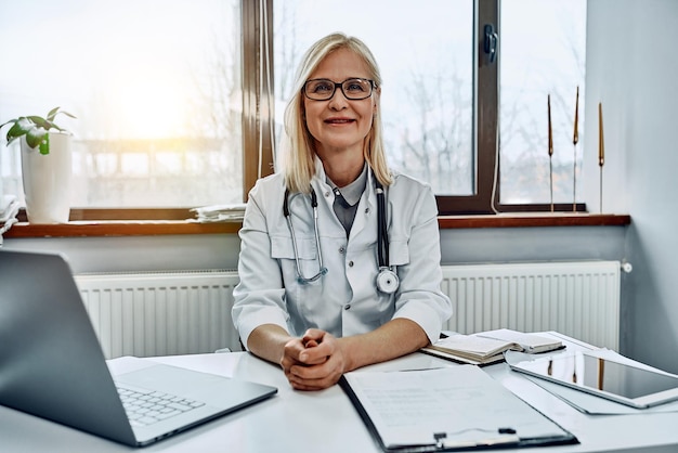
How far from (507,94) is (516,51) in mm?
182

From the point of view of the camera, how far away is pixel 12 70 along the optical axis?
6.62 feet

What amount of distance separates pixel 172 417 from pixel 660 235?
1.89 m

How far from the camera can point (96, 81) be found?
2078mm

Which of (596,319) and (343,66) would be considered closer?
(343,66)

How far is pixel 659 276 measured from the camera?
6.95 ft

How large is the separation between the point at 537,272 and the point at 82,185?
1.64 meters

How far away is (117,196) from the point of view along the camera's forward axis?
2.11 metres

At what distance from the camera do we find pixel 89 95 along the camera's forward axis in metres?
2.08

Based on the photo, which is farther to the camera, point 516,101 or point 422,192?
point 516,101

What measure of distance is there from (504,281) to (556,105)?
2.80ft

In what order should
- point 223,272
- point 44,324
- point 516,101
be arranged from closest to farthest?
point 44,324 < point 223,272 < point 516,101

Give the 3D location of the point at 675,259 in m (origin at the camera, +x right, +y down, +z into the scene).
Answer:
(1.16, 0.11, 2.03)

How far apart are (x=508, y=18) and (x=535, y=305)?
1.16 metres

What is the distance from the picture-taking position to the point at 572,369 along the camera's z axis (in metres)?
1.04

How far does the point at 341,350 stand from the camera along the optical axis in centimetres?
105

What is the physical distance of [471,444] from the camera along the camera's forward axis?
716 mm

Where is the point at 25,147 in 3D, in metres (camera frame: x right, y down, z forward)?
(-0.95, -0.24, 1.79)

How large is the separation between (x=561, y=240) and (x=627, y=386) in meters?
1.38

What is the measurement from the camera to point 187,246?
6.45 feet

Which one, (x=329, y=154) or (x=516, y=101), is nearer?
(x=329, y=154)

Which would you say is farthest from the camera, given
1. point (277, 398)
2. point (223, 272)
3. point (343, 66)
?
point (223, 272)

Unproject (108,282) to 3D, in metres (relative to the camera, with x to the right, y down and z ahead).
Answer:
(-0.71, 0.17, 1.81)
